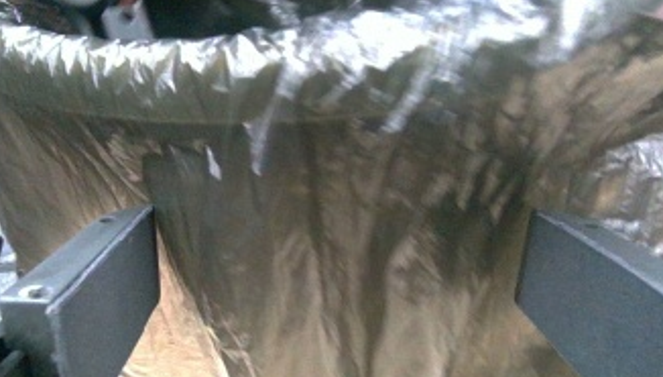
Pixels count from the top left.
Between pixel (x=161, y=145) and pixel (x=499, y=290), which is at greater depth? Answer in JSON.
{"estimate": "pixel (x=499, y=290)"}
What's the straight distance from pixel (x=501, y=316) over to pixel (x=102, y=341) (cm)? No need to be exact. Answer in JSON.
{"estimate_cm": 9}
how about pixel (x=161, y=206), is it farther than 20 centimetres from the camera
Answer in JSON.
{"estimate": false}
I want to know how far pixel (x=499, y=290) is from pixel (x=161, y=145). Report lengths in cm. No need to be exact. Answer in JSON.
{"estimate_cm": 8}
Give an estimate of the distance between pixel (x=440, y=223) and pixel (x=613, y=259). Report lengths in cm. No need to be exact. Answer in JSON.
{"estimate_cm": 3}
